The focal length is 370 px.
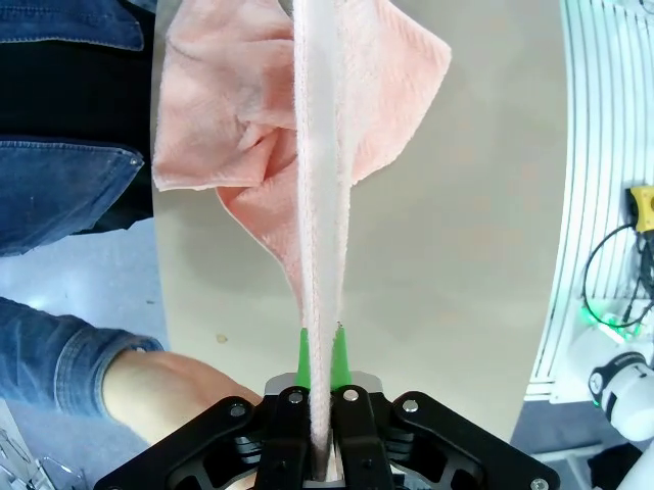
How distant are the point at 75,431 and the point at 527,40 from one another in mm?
3147

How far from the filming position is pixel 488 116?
427 mm

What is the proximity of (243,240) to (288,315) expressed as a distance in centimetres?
12.8

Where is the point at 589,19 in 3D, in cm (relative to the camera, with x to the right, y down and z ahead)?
(49.1, -43.2, 46.5)

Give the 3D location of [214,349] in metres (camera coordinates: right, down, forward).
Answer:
(-0.183, 0.161, 0.571)

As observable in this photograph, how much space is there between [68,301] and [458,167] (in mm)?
2094

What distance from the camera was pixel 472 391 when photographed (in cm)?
52.4

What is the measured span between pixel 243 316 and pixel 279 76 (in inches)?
13.65

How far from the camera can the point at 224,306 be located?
54.8cm

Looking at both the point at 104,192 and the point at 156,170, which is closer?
the point at 104,192

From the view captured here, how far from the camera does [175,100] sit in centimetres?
48.2

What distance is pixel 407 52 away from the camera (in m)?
0.40

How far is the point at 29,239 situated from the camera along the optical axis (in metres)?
0.34

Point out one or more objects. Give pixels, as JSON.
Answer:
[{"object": "towel", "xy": [319, 235]}]

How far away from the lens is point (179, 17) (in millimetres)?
448

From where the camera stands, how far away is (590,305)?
0.59 meters

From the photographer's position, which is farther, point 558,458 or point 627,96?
point 558,458
